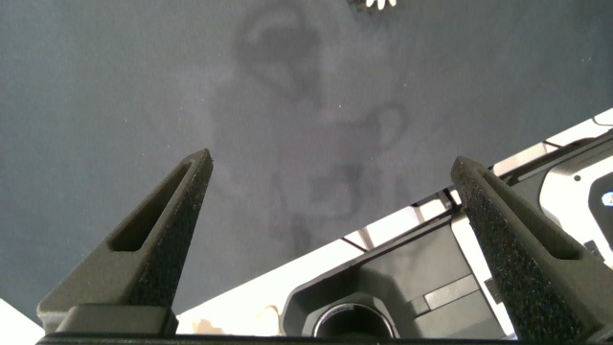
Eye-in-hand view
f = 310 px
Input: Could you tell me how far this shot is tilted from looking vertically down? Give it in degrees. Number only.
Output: 25
